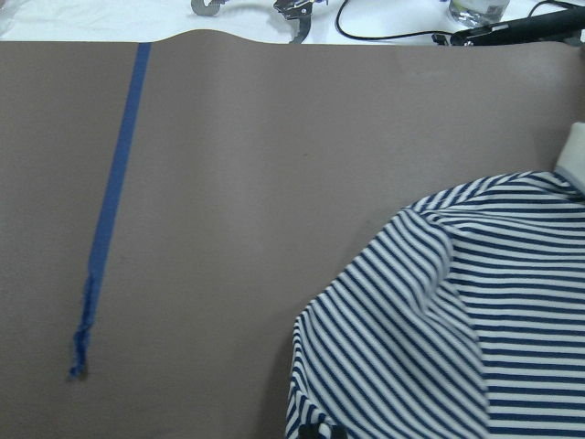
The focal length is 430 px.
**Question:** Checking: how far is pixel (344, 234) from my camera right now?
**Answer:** About 257 millimetres from the camera.

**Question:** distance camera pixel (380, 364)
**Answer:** Close to 211 millimetres.

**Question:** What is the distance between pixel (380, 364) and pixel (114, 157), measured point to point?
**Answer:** Straight line: 206 millimetres.

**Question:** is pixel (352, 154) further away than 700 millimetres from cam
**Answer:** No.

